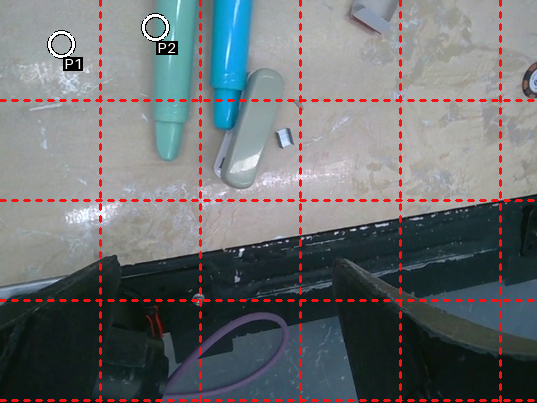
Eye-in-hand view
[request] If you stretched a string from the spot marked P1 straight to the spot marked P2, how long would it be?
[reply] Approximately 82 mm
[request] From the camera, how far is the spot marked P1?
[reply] Approximately 284 mm
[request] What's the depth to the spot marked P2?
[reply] Approximately 279 mm
